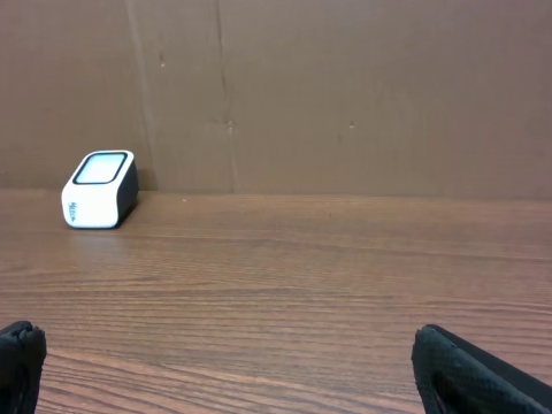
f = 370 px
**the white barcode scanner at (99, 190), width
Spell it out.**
Eleven centimetres

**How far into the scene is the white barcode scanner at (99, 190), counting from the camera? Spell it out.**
Fifty-five centimetres

